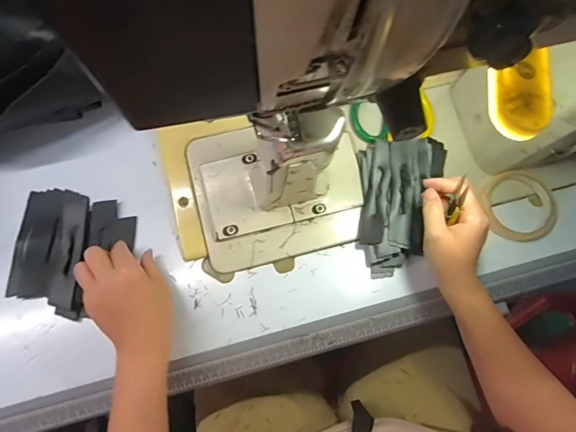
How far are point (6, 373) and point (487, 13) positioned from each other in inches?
21.46

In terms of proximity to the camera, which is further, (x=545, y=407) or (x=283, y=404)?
(x=283, y=404)

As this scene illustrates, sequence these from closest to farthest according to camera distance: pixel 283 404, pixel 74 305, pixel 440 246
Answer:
pixel 440 246 → pixel 74 305 → pixel 283 404

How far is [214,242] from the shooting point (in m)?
0.478

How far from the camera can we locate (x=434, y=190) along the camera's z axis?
15.82 inches

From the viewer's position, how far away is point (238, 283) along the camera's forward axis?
1.542 feet

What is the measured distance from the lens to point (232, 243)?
1.569ft

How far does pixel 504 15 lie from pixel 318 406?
0.568m

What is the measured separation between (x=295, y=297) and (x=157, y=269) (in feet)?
0.532

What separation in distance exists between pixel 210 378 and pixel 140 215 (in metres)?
0.215

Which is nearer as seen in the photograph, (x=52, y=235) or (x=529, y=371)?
(x=529, y=371)

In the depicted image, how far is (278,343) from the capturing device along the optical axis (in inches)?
17.90

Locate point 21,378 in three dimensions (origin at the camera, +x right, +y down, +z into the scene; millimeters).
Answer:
(-295, 180, 437)

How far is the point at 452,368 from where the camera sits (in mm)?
551

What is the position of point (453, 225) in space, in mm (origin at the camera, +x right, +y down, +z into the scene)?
(166, 10, 390)

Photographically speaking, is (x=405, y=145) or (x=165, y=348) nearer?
(x=165, y=348)

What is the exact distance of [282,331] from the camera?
454mm

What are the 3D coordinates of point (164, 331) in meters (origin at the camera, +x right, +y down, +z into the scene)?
(-0.129, 0.121, 0.412)

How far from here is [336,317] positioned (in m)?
0.461

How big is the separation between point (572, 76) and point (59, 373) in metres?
0.595

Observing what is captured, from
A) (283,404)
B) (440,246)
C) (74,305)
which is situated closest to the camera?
(440,246)

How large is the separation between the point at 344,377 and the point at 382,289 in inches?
15.28

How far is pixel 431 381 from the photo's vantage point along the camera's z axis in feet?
1.787
